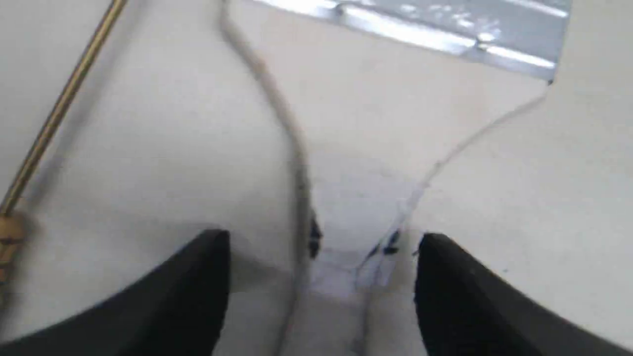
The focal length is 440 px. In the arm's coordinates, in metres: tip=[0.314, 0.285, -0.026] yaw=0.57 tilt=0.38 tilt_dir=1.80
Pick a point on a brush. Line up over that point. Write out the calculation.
Brush: pixel (356, 207)
Spot straight below the gripper: (322, 260)
Gap right in the picture ≈ 0.009 m
Gap up in the picture ≈ 0.014 m
Picture right, in the arm's axes = (cos(yaw), sin(yaw)) = (cos(0.57), sin(0.57)) = (0.842, 0.540)
Picture up, in the arm's axes = (-sin(yaw), cos(yaw)) = (-0.540, 0.842)
Move = gap right * picture right + gap up * picture up = 0.009 * (0.842, 0.540) + 0.014 * (-0.540, 0.842) = (0.000, 0.017) m
Target = tip + move = (0.314, 0.285) + (0.000, 0.017) = (0.314, 0.302) m
Length of the move = sqrt(0.000^2 + 0.017^2) = 0.017 m
Already lined up (within 0.02 m)? 0.017 < 0.02, so yes
